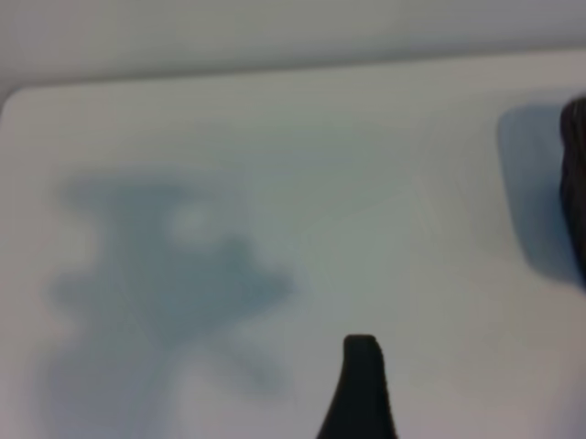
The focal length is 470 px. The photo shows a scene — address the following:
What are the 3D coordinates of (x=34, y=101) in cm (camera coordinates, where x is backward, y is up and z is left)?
(-53.3, 11.9, 29.5)

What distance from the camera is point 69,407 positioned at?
392mm

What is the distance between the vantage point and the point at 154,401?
0.393 meters

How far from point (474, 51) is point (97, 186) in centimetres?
47.0

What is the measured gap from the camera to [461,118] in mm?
515

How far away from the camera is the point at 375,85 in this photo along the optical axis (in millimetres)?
540

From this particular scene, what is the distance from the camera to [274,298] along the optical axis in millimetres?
426

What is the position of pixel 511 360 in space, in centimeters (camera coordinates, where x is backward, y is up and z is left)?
(-40.7, -13.1, -18.1)

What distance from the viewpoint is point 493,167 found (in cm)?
48.9

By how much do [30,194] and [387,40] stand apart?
1.412 feet

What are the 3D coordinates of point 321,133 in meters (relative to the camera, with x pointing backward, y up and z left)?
(-0.506, 0.079, -0.025)

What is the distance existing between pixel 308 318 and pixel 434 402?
12.4 centimetres

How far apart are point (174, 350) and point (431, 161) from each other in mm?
308

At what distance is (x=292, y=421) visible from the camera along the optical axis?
386mm

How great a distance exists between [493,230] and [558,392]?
14.8 cm

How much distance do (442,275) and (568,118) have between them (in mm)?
178

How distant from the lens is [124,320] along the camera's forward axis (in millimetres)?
418

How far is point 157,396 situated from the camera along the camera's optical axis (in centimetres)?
39.4
